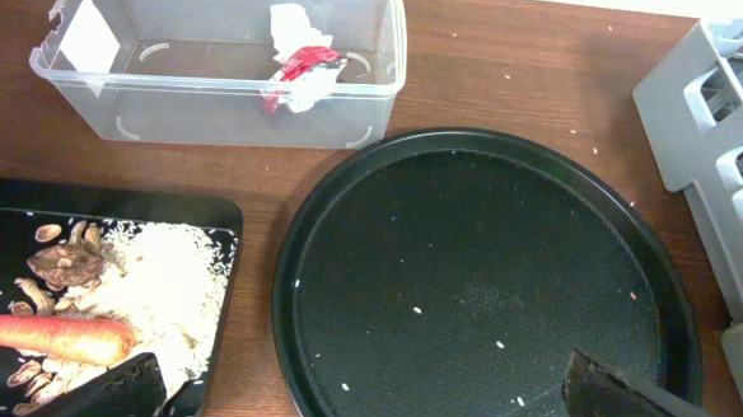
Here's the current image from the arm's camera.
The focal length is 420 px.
**Question:** The orange carrot, left of the hand or right of it?
**Answer:** left

**Question:** to get to the crumpled red-and-silver wrapper, which way does the gripper go and how far on each axis
Answer in cm. Don't use digits.
**Answer:** left seven centimetres; up three centimetres; forward forty centimetres

**Question:** How far do I shift left or right to line up with the round black tray at (494, 277)? Answer in cm. Don't use digits.
**Answer:** right eleven centimetres

**Question:** Which way must you shift to be aligned with the shallow black tray at (208, 210): left or right?
**Answer:** left

**Question:** How far forward of the tool tip is the orange carrot, along the tool axis? Answer in cm. Don't use digits.
**Answer:** sixteen centimetres

**Question:** How far forward along the gripper's axis does the white tissue sit relative to the gripper's fingertips? Answer in cm. Don't use digits.
**Answer:** forty-three centimetres

**Question:** Am I to the right of the white tissue, meaning I should slide left?
**Answer:** yes

**Question:** How far must you still advance to be level with the round black tray at (494, 277)? Answer in cm. Don't use digits.
**Answer:** twenty-five centimetres

